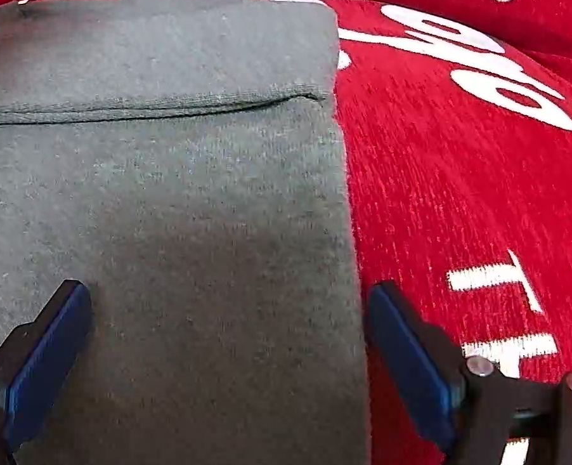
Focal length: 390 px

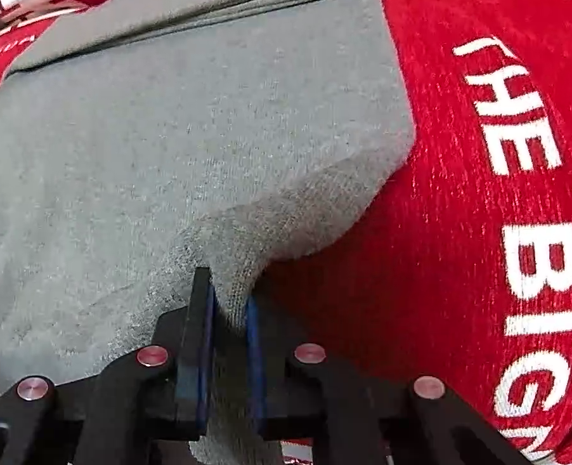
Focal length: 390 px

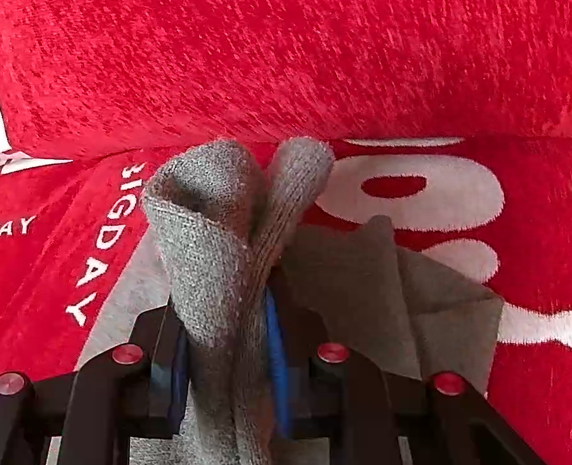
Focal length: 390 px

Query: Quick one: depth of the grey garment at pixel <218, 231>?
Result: 9.8 centimeters
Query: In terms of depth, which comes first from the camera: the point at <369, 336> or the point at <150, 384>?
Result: the point at <150, 384>
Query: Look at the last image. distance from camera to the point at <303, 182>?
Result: 12.4 centimeters
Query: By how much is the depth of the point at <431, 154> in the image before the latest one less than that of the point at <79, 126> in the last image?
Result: 15.4 centimeters
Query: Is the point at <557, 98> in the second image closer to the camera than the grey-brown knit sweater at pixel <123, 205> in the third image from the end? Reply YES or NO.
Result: NO
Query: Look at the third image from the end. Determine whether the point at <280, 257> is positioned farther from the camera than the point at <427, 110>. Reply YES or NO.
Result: NO
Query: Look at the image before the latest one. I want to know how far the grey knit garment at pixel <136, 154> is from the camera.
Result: 22.2 centimeters
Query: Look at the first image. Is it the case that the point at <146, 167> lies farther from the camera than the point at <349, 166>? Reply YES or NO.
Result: NO
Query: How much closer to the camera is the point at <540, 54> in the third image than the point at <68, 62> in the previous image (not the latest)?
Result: 17.0 centimeters
